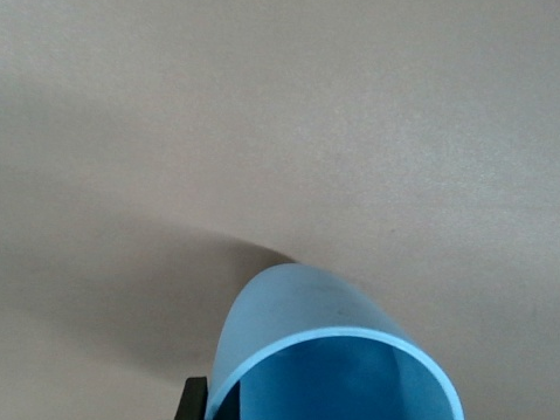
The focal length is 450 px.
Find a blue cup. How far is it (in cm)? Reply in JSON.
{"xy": [323, 366], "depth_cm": 22.1}
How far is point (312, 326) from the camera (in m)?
0.123
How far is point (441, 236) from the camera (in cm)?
23.2
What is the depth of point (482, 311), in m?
0.243
